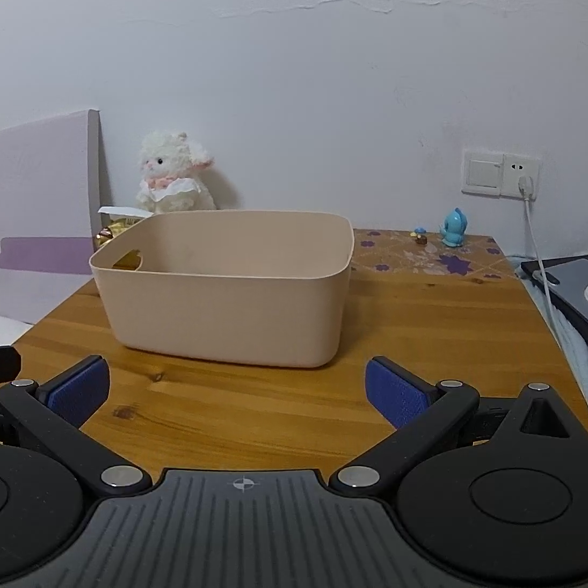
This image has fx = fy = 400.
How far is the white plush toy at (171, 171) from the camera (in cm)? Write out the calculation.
True span: about 12.7 cm
Edges: (142, 173), (204, 169)
Span in the image = sqrt((204 - 142)^2 + (173 - 169)^2) = 62 px
Depth = focal length * true span / span in the image = 400 * 12.7 / 62 = 81.9 cm
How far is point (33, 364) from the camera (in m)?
0.47
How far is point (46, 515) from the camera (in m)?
0.04
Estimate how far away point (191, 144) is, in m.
0.77
